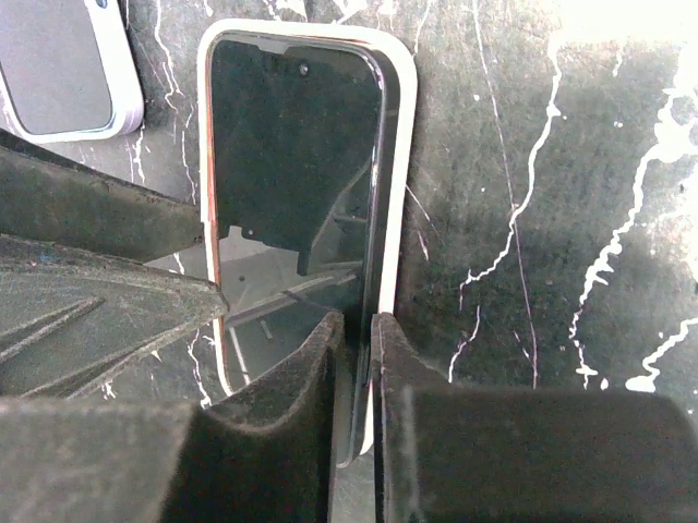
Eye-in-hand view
**Based on this photo, what's the distance between the phone at (289, 141) and the spot at pixel (457, 496)?**
about 13.4 centimetres

**distance the spot at pixel (586, 375) and the spot at pixel (656, 374)**
about 1.9 centimetres

**Camera distance of the phone at (289, 141)?**
about 15.0 centimetres

**depth from camera for the spot at pixel (457, 496)**
about 2.9 centimetres

**The spot at pixel (586, 375) — depth?**
about 13.7 centimetres

**How much greater is the camera distance to the spot at pixel (196, 332) than to the spot at pixel (520, 162)?**
about 9.8 centimetres

**Depth of the spot at pixel (34, 376) from the viewer?**
about 14.1 centimetres

**In the actual world, the spot at pixel (520, 162) is how far from the spot at pixel (574, 343)?**
about 5.6 centimetres

